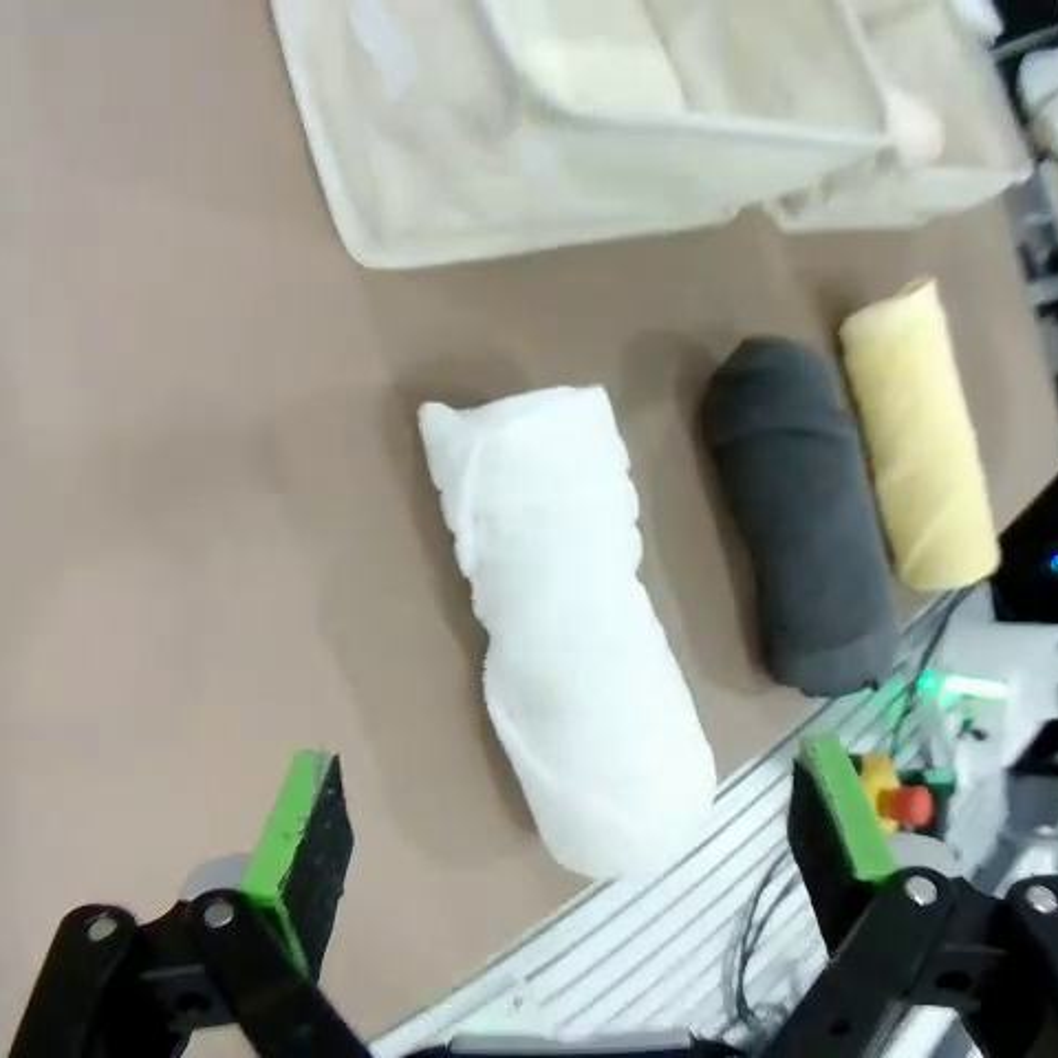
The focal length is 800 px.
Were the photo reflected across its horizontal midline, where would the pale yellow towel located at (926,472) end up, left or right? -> right
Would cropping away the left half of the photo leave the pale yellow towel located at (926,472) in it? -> yes
